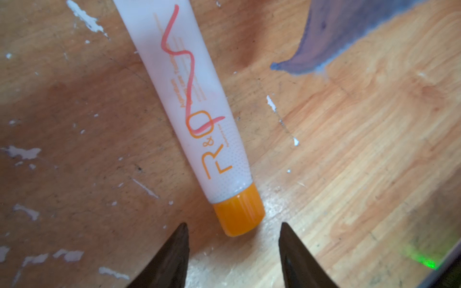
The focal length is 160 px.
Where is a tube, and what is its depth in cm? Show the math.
Position in the image: (160, 23)
Opposite edges: (170, 121), (225, 95)
Apparent size = √((225 - 170)² + (121 - 95)²) = 61 px
Physical size ≈ 3.7 cm
Distance from the camera = focal length × physical size / apparent size = 160 × 3.7 / 61 = 9.7 cm
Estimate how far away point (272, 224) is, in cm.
11.7
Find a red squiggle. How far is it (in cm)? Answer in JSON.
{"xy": [207, 125], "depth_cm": 9.5}
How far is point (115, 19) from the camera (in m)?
0.111
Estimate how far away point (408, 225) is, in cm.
13.4
